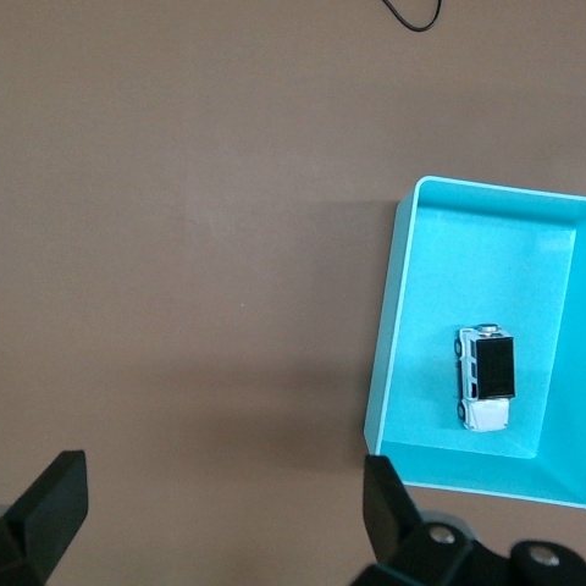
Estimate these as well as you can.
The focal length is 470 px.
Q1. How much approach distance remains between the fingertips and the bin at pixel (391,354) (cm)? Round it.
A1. approximately 31 cm

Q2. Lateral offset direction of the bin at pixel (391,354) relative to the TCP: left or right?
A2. right

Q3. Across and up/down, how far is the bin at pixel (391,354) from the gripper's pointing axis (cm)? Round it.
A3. 15 cm right, 4 cm down

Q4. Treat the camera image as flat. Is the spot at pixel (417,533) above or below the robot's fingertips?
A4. below

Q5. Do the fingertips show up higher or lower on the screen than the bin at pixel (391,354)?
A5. lower

